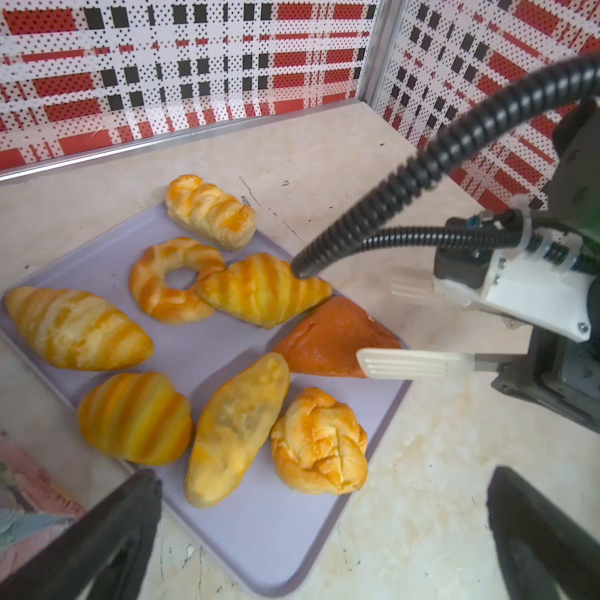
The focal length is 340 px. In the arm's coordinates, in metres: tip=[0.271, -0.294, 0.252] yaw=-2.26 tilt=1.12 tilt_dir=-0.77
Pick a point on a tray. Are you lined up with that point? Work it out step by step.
Tray: at (268, 535)
Going straight down, the gripper lands at: (269, 545)
Error right in the picture ≈ -0.002 m
Error up in the picture ≈ 0.007 m
Picture right, in the arm's axes = (cos(yaw), sin(yaw)) = (cos(-2.26), sin(-2.26)) = (-0.636, -0.772)
Picture up, in the arm's axes = (-sin(yaw), cos(yaw)) = (0.772, -0.636)
Move = error right × picture right + error up × picture up = -0.002 × (-0.636, -0.772) + 0.007 × (0.772, -0.636) = (0.007, -0.003) m
Target = tip + move = (0.271, -0.294) + (0.007, -0.003) = (0.278, -0.297) m
Distance to move = √(0.007² + (-0.003)²) = 0.008 m
Lined up (within 0.02 m)? 0.008 < 0.02, so yes
